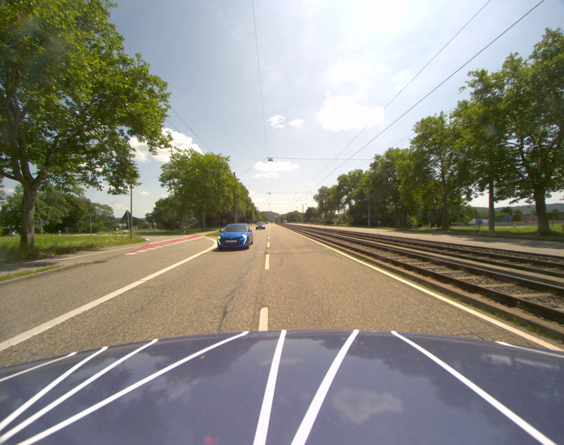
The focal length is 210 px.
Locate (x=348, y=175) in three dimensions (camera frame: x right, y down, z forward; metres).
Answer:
(22.07, -15.58, 71.12)

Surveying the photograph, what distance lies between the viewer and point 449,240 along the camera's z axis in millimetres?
17804

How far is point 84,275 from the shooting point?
7343 mm

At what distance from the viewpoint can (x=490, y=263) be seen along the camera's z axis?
8.51m

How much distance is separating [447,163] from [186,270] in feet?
109

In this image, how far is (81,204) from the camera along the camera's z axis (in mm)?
73930

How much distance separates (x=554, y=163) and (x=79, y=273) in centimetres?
3409

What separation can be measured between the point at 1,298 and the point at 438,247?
17347 millimetres

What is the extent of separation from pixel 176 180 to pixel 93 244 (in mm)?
22595

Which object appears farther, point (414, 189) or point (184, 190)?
point (184, 190)

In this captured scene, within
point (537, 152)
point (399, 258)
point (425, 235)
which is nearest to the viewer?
point (399, 258)

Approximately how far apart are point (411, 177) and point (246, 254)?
30.0 metres

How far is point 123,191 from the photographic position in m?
15.7

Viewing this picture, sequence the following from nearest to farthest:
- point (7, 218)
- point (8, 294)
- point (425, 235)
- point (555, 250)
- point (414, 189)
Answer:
point (8, 294), point (555, 250), point (425, 235), point (414, 189), point (7, 218)

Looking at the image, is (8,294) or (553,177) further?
(553,177)

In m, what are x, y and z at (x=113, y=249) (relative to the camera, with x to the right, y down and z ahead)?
(-11.20, 1.80, 14.38)

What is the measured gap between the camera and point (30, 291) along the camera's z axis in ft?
18.9

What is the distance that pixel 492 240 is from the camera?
17914 mm

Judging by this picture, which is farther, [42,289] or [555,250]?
[555,250]

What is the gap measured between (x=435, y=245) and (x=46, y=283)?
17.4m

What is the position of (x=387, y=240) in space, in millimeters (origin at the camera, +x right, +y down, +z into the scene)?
(8720, 1471, 17580)

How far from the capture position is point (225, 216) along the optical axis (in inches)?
2907

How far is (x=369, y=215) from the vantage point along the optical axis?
5366 cm
